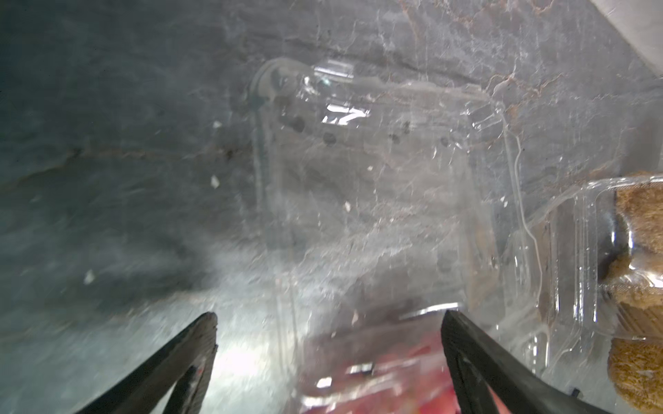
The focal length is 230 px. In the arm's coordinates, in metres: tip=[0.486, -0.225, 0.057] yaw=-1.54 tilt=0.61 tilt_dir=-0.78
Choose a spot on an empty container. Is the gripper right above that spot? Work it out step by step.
Empty container: pixel (377, 179)
Where the gripper would land: (299, 290)
Offset right in the picture ≈ 0.051 m
Offset up in the picture ≈ 0.058 m
Picture right, in the arm's axes = (cos(yaw), sin(yaw)) = (cos(-1.54), sin(-1.54)) = (0.031, -1.000)
Picture up, in the arm's axes = (-sin(yaw), cos(yaw)) = (1.000, 0.031)
Move = offset right · picture right + offset up · picture up = 0.051 · (0.031, -1.000) + 0.058 · (1.000, 0.031) = (0.060, -0.049) m
New position = tip + move = (0.486, -0.225) + (0.060, -0.049) = (0.546, -0.274) m
Distance to move = √(0.060² + (-0.049)²) = 0.077 m
Lined up (within 0.02 m)? 0.077 ≥ 0.02, so no
